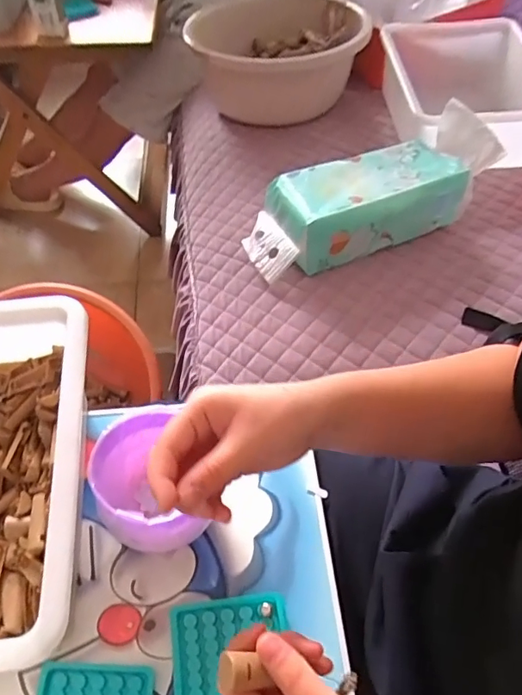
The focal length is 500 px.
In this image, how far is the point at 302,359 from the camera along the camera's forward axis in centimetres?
68.2

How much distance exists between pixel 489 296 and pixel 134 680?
0.686 m

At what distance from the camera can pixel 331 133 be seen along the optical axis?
1050 mm

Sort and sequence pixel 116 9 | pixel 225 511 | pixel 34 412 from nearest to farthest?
pixel 225 511 → pixel 34 412 → pixel 116 9

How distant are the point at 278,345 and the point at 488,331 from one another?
0.938 ft

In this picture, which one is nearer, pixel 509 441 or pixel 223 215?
pixel 509 441

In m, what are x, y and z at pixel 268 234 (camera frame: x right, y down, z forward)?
(0.007, -0.160, 0.803)

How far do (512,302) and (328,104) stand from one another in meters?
0.560

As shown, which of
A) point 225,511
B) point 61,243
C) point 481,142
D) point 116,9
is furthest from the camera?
point 61,243

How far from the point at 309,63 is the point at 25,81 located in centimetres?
66.5

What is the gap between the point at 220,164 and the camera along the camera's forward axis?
983 mm

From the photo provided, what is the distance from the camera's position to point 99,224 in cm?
166.0

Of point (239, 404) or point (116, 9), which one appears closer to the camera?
point (239, 404)

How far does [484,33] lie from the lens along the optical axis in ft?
3.692

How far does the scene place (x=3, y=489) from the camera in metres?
0.444

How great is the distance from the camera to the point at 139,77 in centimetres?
129.4

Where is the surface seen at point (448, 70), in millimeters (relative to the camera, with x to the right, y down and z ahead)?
(373, -540, 1159)

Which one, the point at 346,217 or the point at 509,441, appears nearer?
the point at 509,441

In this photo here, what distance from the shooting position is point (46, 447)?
0.443m

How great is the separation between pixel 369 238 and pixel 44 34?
80.9cm

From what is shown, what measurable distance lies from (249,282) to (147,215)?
0.839 m

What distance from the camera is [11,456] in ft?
1.404

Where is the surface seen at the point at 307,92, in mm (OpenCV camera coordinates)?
(77, -441, 1007)
